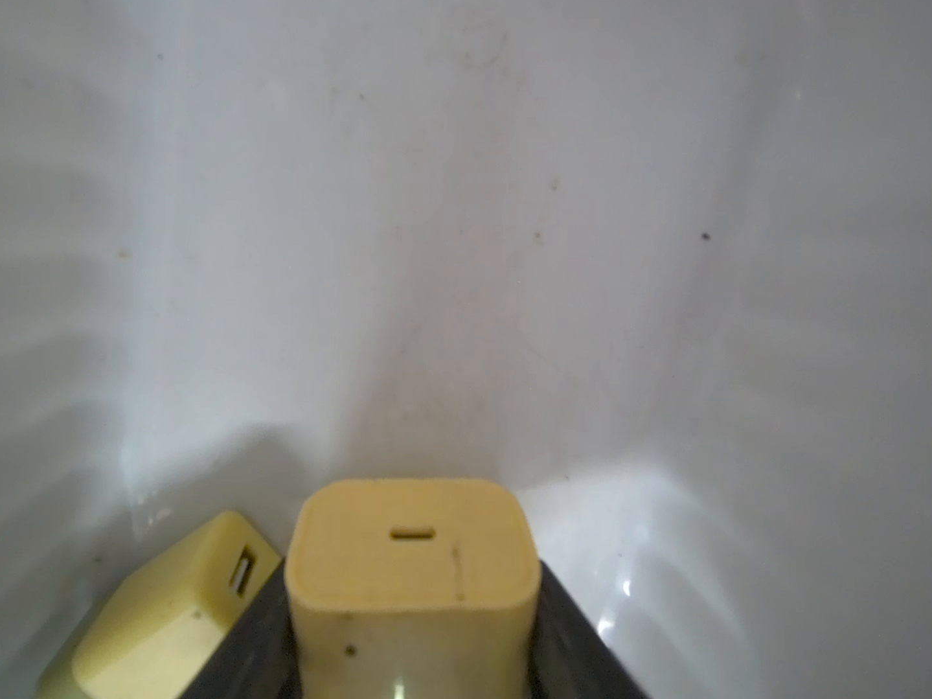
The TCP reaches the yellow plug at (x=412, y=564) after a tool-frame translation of 0.0 cm to the right, 2.2 cm up and 1.4 cm back.
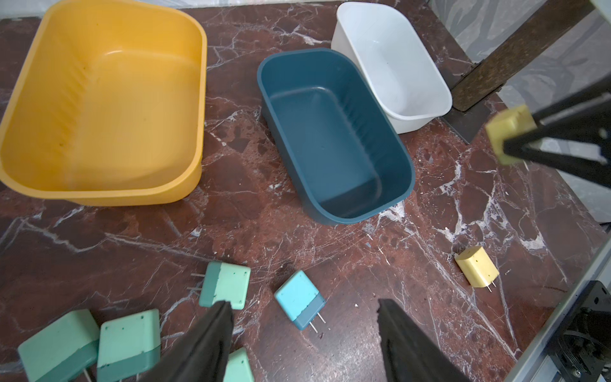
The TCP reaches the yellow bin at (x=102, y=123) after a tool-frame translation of 25.2 cm to the left, 3.6 cm up and 21.2 cm forward.
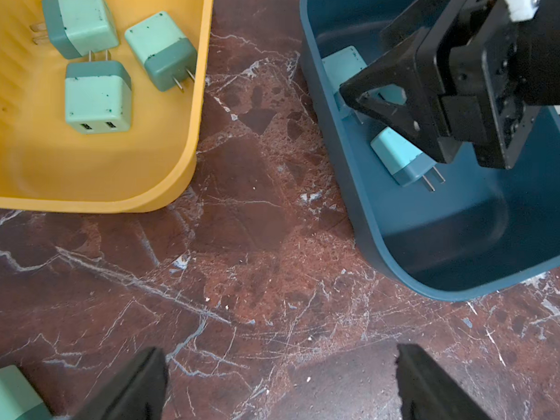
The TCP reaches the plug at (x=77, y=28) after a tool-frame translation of 15.8 cm to the left, 8.2 cm up and 20.6 cm forward.
